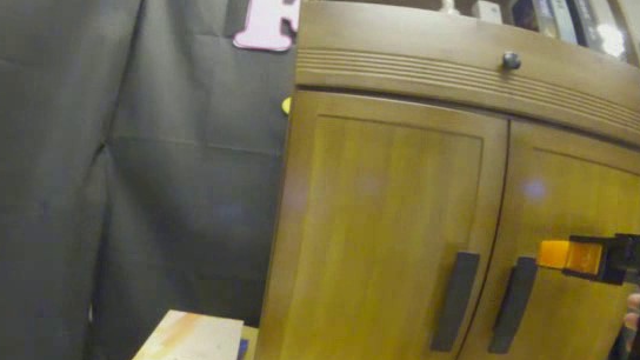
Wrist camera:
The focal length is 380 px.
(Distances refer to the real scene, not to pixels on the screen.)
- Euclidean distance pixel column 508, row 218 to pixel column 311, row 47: 15.2 in
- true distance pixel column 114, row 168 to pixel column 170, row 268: 16.3 in
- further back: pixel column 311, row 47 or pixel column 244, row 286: pixel column 244, row 286
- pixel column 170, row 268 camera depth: 41.5 in
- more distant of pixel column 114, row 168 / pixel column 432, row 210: pixel column 114, row 168
